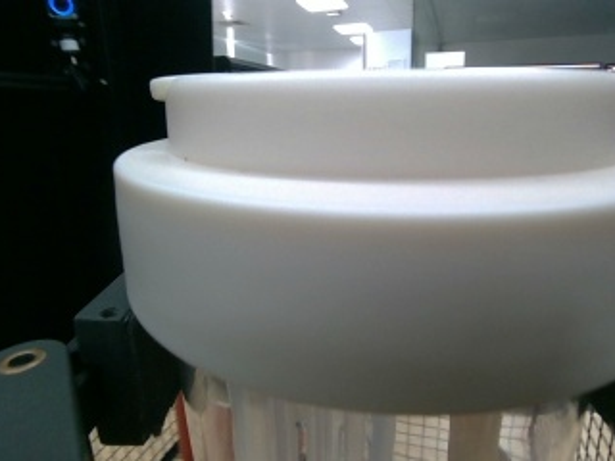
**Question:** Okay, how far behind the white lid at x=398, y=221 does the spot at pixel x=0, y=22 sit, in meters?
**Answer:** The gap is 1.19 m.

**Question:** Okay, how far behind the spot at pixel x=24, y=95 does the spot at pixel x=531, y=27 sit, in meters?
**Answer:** The gap is 2.04 m.

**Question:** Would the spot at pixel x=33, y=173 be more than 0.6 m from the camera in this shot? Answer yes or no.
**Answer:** yes

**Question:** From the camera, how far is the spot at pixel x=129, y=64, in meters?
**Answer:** I'd say 1.34 m.

